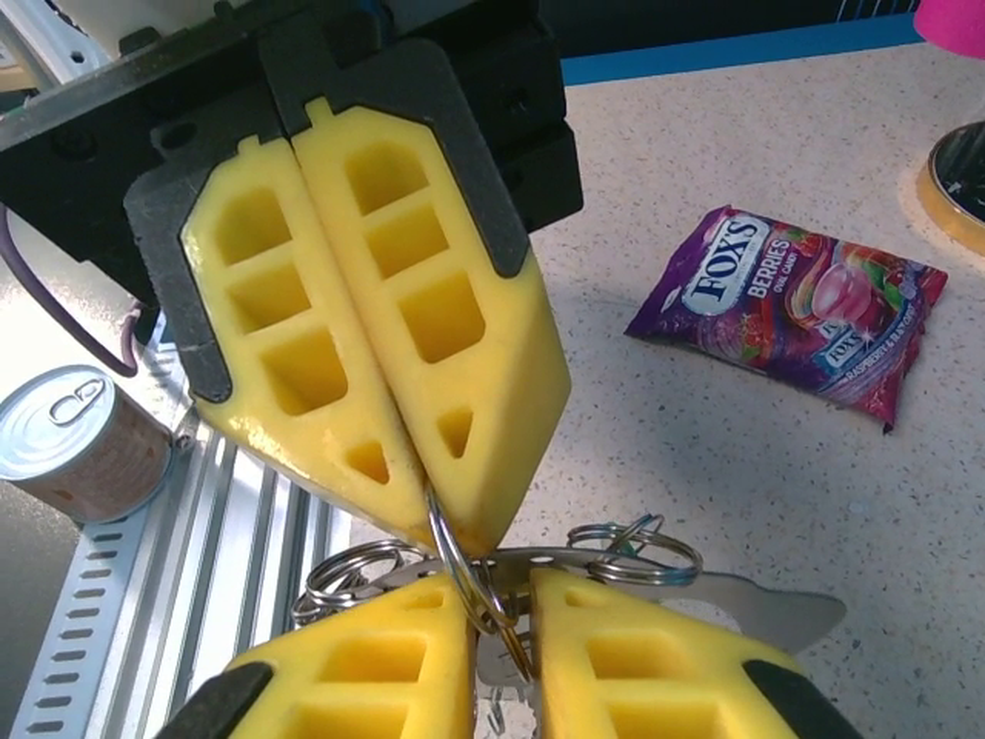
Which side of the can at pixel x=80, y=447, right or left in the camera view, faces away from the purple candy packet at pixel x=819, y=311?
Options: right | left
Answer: left
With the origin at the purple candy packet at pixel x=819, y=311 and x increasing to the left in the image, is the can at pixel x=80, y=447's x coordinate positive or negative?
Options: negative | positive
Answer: positive
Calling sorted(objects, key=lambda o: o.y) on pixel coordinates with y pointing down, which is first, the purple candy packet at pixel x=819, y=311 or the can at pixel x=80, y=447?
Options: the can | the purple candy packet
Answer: the purple candy packet
